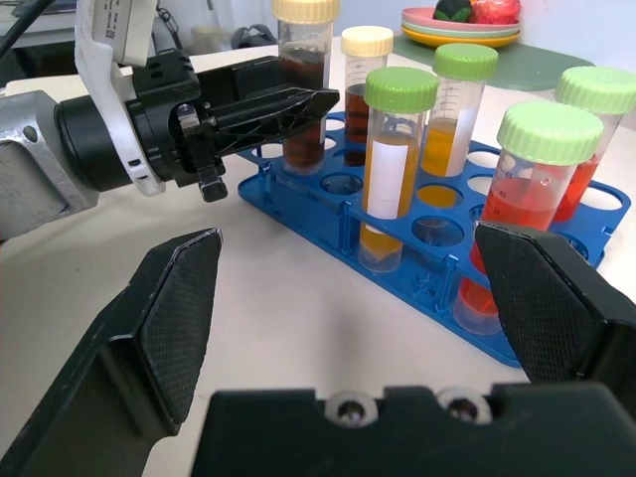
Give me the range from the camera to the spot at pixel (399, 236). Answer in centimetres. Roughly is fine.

21 cm.

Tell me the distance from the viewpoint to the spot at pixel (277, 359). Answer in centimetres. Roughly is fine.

20 cm.

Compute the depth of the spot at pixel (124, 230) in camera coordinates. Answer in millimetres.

288 mm.

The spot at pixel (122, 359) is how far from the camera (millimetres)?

60 mm.

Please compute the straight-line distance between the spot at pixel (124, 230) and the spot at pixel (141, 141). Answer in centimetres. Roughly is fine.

13 cm.

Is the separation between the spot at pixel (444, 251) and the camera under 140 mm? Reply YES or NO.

NO.

